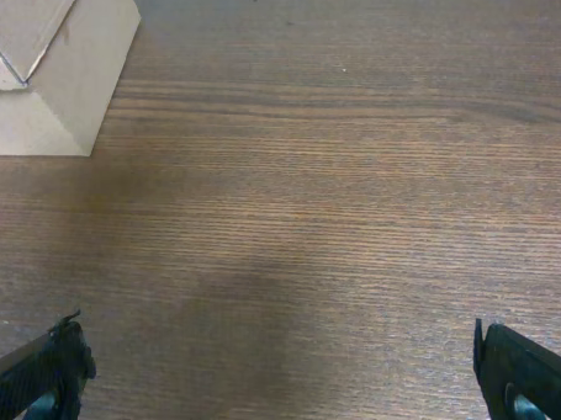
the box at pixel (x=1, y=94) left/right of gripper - Left.
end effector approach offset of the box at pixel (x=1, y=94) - 0.129 m.
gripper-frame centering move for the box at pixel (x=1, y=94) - 0.142 m left and 0.036 m up.
